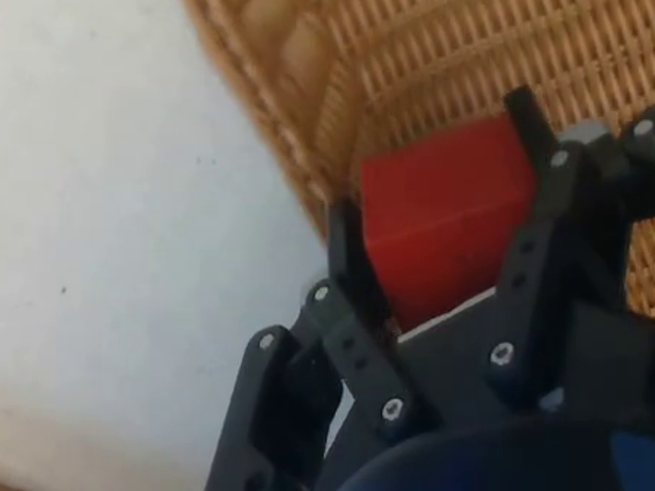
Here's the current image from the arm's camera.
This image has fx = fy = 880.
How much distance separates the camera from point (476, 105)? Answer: 0.350 m.
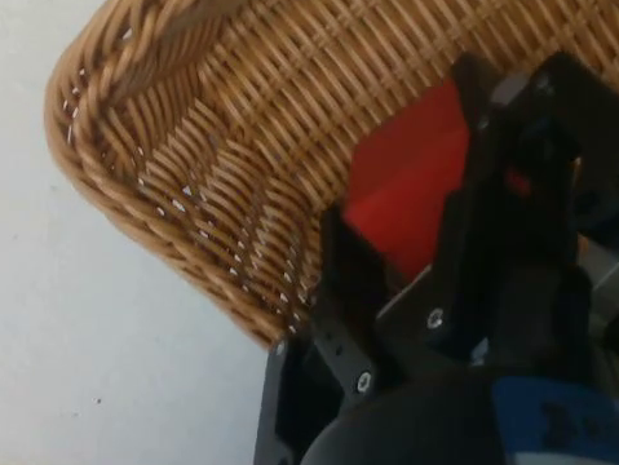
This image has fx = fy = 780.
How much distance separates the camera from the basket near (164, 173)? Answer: 0.262 m.
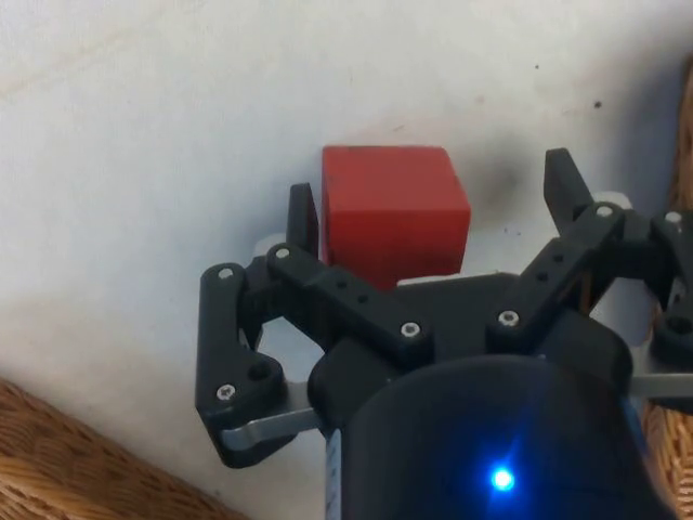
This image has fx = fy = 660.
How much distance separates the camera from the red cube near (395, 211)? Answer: 0.220 m.
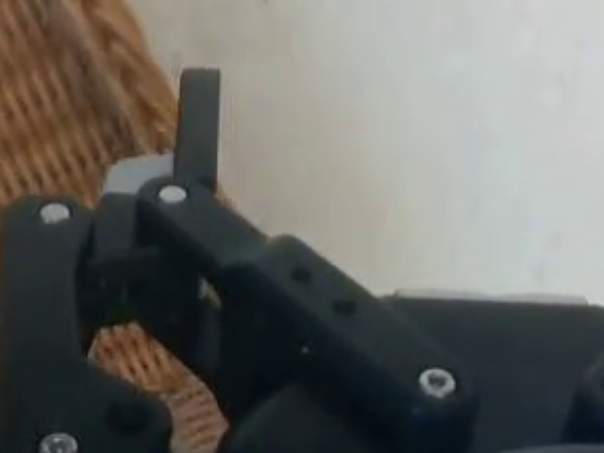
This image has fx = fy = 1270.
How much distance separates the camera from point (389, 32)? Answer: 0.417 m.
